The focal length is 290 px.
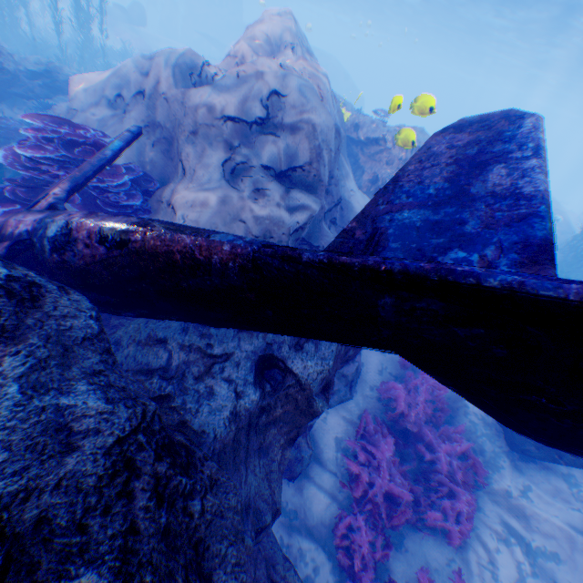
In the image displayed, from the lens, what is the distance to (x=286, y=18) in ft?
33.0

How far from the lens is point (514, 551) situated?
18.9ft

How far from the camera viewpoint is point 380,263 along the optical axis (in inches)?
54.0

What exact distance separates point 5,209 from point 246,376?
483cm

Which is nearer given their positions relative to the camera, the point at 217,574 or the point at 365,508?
the point at 217,574

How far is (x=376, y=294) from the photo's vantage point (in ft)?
4.82

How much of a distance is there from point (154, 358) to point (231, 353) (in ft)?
2.84

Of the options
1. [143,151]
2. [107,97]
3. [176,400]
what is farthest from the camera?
[107,97]

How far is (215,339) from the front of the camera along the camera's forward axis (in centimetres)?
358

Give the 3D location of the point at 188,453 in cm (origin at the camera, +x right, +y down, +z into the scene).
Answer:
(-87, 135, 244)

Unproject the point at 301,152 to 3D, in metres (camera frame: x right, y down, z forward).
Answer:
(0.21, -2.76, 5.79)

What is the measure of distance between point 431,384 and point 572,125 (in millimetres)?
98000

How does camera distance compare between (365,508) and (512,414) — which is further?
(365,508)

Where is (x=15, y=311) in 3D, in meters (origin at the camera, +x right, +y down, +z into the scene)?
(-2.00, 0.15, 2.11)

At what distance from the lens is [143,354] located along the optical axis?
334 cm

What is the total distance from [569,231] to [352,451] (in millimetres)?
22327

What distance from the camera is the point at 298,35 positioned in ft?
33.0

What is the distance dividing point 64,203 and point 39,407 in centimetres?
283

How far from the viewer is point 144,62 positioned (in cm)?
700

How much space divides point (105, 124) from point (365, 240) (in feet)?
25.7

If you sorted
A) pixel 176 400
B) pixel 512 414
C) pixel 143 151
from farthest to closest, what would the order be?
pixel 143 151 → pixel 176 400 → pixel 512 414

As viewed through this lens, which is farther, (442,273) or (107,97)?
(107,97)

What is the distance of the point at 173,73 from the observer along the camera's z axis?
20.9 ft
